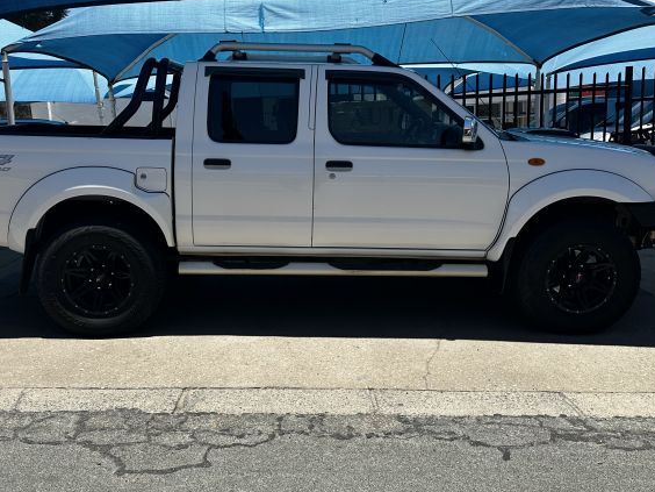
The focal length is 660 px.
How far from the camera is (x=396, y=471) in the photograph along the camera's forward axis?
130 inches

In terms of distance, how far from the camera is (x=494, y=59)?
735 inches

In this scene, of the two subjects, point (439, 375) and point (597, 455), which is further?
point (439, 375)

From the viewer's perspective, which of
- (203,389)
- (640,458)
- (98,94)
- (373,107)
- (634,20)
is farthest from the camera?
(98,94)

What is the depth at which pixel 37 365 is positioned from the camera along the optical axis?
4.56 meters

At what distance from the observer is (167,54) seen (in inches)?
674

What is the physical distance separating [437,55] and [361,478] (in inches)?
671

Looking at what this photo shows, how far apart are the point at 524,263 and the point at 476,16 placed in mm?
9555

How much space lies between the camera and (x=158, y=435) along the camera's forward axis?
360 centimetres

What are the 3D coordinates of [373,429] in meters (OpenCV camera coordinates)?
(0.25, 1.01, 3.71)

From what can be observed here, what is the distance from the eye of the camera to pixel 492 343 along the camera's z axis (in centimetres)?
508

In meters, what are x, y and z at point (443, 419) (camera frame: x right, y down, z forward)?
(0.66, 0.98, 3.85)

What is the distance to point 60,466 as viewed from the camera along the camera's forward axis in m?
3.28

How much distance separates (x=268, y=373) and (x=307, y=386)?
1.08 ft

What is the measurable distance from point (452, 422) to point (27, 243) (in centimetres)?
332

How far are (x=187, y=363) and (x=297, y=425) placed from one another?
1.20 meters

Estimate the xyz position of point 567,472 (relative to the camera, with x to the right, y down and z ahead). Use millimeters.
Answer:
(1157, 1093, 3308)

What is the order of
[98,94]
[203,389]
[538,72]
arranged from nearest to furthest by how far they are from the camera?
[203,389] < [538,72] < [98,94]

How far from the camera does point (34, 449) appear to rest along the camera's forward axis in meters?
3.44

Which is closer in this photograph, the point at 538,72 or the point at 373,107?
the point at 373,107

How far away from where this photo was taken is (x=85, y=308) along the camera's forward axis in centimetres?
498

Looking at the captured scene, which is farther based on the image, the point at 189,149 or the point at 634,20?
the point at 634,20

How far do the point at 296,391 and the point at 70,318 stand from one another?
1943 mm
